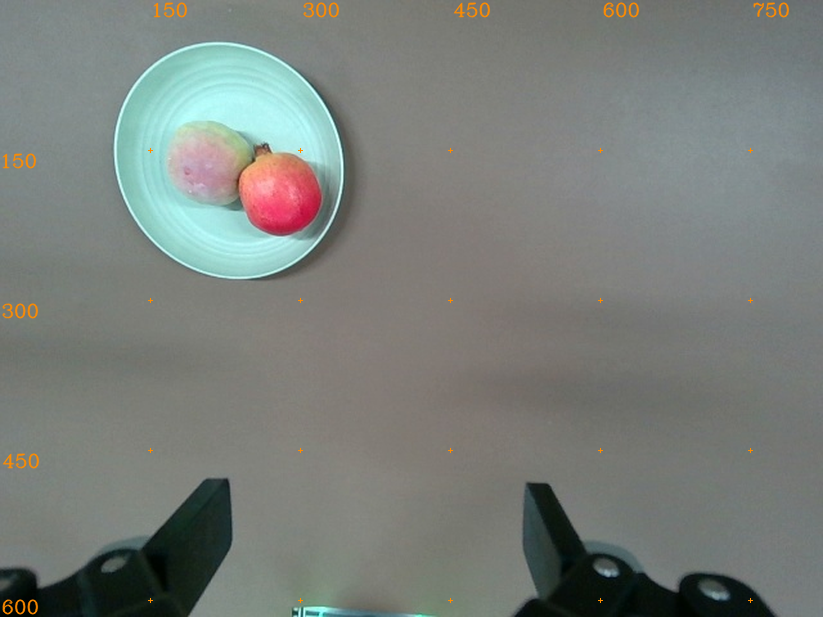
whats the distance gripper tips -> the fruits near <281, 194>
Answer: About 35.2 cm.
